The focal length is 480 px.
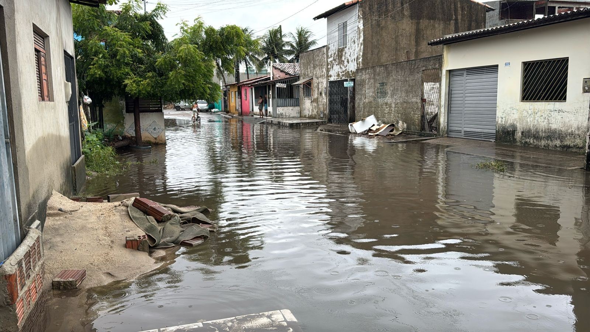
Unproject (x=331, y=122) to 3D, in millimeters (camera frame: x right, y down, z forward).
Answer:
(2278, -2718, 29844)

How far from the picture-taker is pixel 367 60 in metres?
26.3

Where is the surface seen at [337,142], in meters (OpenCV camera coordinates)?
(1.63, -0.90, 18.33)

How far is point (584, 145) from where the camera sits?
42.4ft

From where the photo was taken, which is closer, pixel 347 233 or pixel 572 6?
pixel 347 233

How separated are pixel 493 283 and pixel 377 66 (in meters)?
19.8

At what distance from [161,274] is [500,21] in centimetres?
2863

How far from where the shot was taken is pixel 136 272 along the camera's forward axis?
190 inches

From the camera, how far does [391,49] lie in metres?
26.5

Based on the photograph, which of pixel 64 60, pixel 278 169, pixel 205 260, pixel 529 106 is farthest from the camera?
pixel 529 106

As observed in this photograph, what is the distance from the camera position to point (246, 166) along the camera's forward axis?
12.0 metres

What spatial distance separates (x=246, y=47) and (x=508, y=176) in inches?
673

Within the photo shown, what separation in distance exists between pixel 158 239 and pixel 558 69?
13.0 meters

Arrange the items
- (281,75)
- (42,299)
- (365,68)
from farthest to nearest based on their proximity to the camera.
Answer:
(281,75)
(365,68)
(42,299)

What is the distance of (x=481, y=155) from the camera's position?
13281 mm

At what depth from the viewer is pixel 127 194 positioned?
25.3 ft

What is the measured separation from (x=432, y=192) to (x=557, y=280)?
4.18 m

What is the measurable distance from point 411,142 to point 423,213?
36.1 ft

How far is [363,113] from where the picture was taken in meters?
24.9

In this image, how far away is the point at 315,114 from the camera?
32.3m

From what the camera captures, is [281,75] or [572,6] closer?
[572,6]

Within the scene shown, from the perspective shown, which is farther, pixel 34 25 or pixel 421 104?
pixel 421 104

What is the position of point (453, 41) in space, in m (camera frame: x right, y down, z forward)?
(5.68, -4.49, 17.11)
